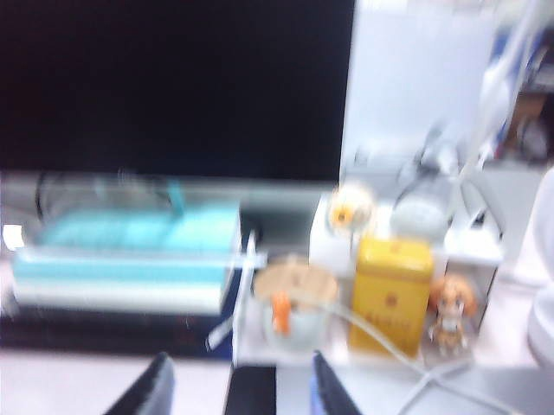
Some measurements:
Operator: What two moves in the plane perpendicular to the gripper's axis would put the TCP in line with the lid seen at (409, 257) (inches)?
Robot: 5.9 to the right, then 8.1 down
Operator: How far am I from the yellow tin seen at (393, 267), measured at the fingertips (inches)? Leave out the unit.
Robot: 14.8
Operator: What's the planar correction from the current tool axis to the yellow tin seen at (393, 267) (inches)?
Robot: 5.1 to the right, then 8.3 down
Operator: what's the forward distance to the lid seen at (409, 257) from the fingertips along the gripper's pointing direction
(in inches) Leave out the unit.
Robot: 11.7
